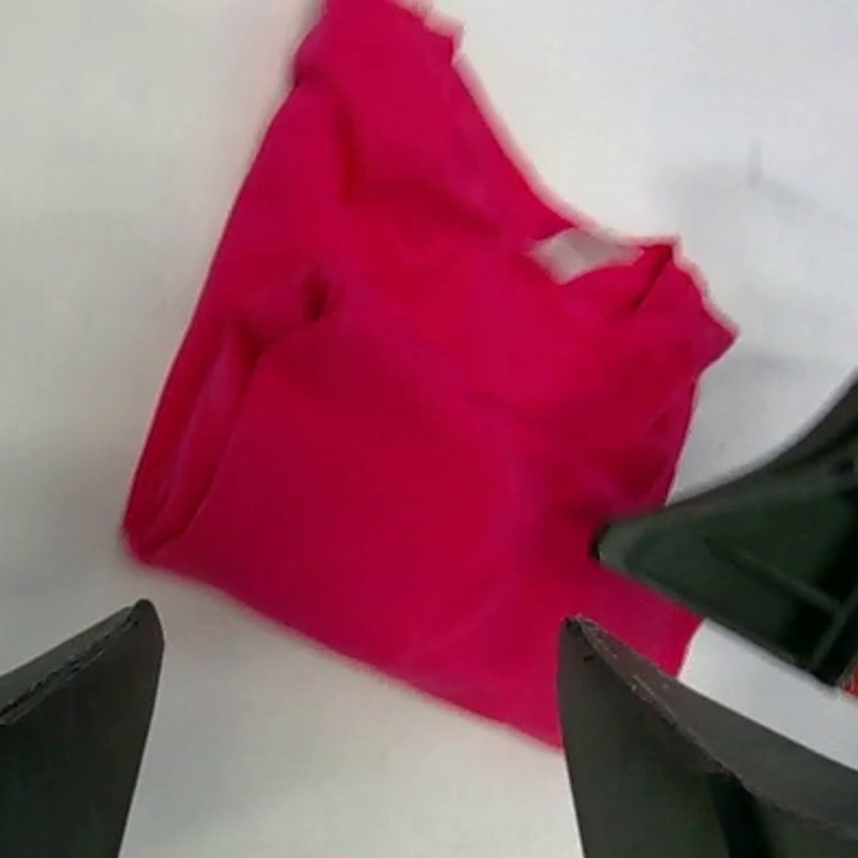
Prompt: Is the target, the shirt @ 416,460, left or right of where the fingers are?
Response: right

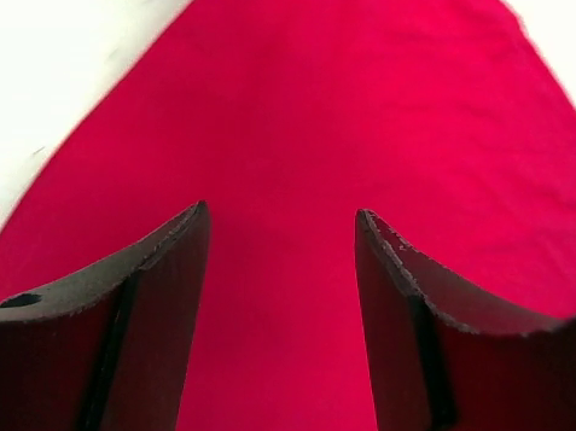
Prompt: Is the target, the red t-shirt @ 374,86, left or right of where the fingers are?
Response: right

